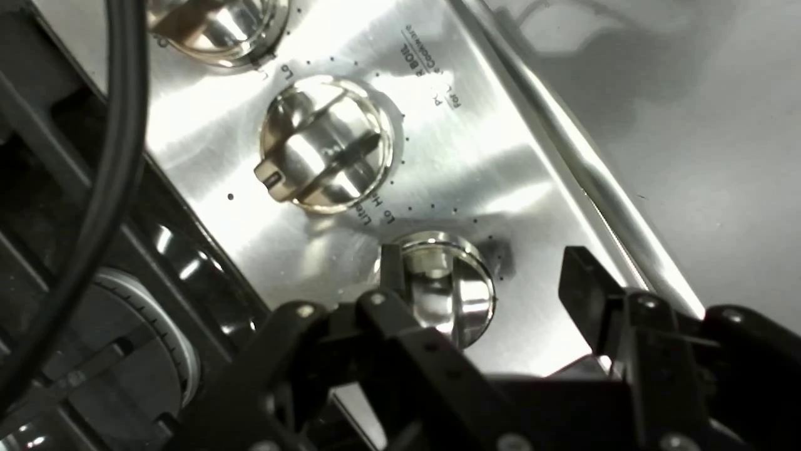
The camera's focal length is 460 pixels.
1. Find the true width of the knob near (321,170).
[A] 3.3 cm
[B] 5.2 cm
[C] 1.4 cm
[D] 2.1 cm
B
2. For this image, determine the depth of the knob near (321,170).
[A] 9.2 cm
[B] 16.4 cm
B
